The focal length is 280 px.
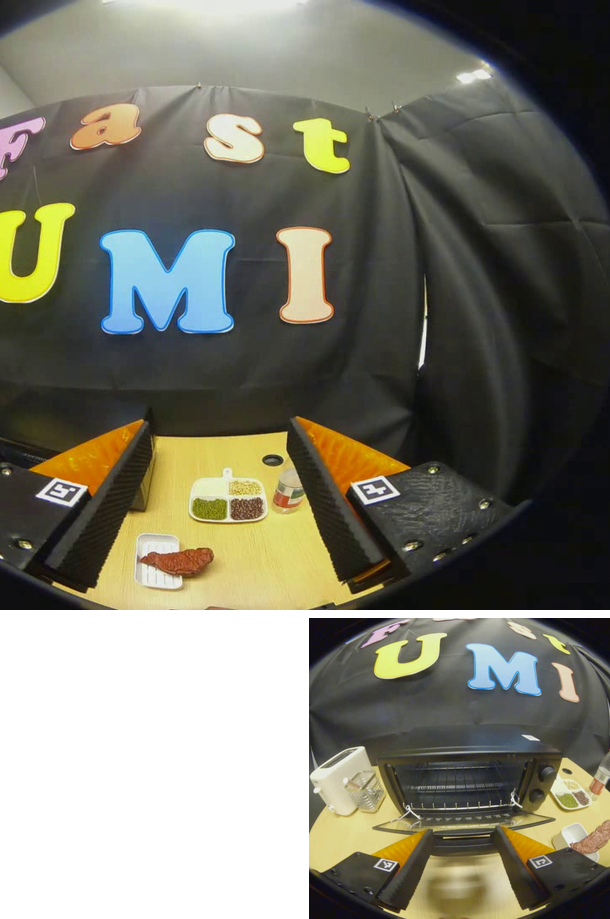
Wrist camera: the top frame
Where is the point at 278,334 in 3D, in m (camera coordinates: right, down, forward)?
(-0.072, 0.091, 0.745)

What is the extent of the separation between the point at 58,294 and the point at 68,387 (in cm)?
28.8

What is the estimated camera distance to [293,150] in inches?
31.08

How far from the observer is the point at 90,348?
0.51m

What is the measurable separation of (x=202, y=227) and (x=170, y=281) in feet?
0.61

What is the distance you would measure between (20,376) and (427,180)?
1503mm

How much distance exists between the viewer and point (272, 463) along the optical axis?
1.809 feet

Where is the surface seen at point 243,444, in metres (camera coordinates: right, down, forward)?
(-0.139, 0.423, 0.629)

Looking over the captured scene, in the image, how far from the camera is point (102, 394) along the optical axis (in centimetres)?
52.3

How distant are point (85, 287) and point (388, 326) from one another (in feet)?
2.94

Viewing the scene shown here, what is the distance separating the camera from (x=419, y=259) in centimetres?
89.9

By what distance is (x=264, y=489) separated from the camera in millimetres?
446

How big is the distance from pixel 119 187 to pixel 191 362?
578mm

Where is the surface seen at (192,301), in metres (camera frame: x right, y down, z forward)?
(-0.280, -0.009, 0.641)

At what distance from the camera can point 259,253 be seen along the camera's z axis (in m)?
0.72

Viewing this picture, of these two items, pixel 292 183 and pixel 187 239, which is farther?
pixel 292 183

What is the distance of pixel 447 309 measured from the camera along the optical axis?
0.80 meters

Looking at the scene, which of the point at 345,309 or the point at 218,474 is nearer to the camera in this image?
the point at 218,474

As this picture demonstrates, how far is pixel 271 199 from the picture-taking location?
745 mm

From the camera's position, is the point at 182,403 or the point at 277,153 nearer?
the point at 182,403

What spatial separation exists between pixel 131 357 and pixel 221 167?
2.153ft
